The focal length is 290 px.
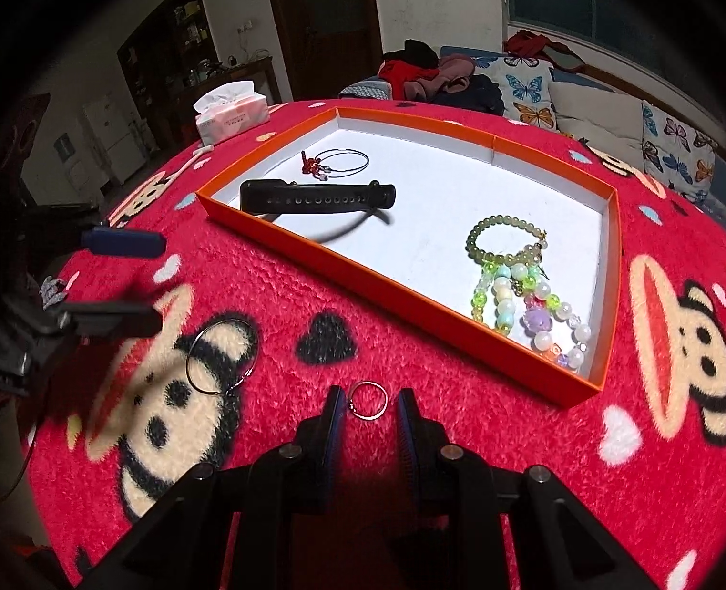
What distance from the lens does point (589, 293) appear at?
0.460ft

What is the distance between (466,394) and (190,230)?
25.7cm

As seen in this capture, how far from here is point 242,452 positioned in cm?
11.1

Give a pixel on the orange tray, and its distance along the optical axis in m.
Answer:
(535, 384), 0.108 m

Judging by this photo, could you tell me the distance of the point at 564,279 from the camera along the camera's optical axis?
14.8cm

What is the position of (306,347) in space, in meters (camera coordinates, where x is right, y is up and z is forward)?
(-0.029, -0.026, 0.143)

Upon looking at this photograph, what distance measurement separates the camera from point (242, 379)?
0.135 metres

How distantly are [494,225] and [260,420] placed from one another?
18.2cm

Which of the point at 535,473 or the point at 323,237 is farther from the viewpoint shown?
the point at 323,237

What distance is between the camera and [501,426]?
108 mm

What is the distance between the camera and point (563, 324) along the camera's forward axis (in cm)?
12.8

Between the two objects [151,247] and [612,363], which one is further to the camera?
[151,247]

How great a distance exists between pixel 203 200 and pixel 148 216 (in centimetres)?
15.9

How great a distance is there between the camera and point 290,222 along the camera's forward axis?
0.682ft

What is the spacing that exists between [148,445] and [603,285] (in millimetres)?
279

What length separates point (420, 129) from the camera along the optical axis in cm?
25.2

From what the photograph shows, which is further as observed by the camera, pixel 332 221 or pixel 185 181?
pixel 185 181

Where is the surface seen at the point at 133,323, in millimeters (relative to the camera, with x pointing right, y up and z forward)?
(-103, -10, 101)
